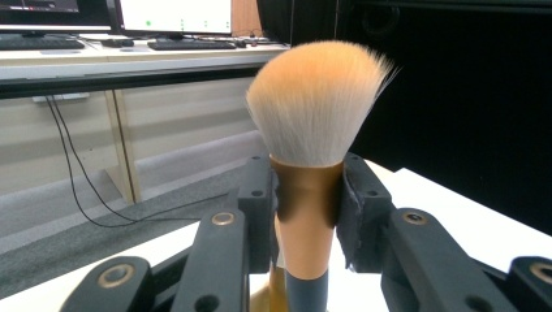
Point 175,194 is farther from the camera than the bristles seen at 319,98 by 147.6 cm.
Point 186,142 appears at a camera distance of 150.3 cm.
Point 530,18 lies at roughly 85.2 cm from the camera.
Relative to the camera, point 397,61 sits at a depth of 117.4 cm.
Between point 379,265 and point 73,100, the one closer to the camera is point 379,265.
The direct distance between point 530,18 and the bristles seen at 319,98 works out to 115.6 cm.
From the lens, point 258,260 is about 7.9 cm away.
